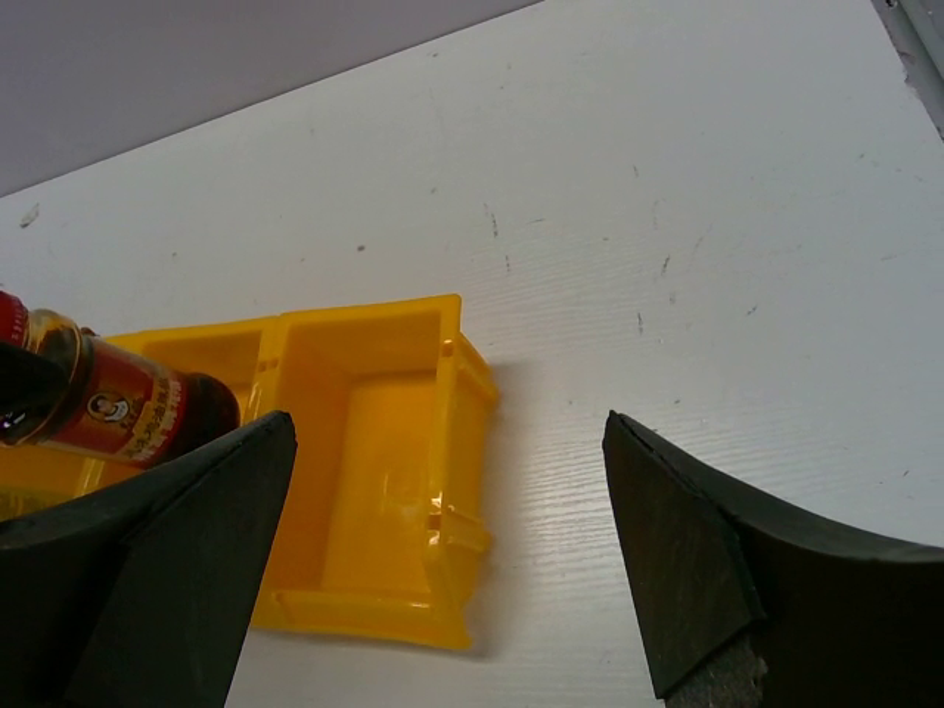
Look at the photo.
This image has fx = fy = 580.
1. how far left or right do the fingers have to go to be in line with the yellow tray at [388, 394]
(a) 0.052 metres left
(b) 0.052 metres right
a
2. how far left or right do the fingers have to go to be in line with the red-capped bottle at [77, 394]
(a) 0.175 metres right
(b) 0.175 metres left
b
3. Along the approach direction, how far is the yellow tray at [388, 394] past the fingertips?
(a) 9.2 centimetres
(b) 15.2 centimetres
b
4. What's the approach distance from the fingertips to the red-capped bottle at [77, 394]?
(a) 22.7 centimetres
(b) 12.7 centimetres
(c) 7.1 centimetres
c
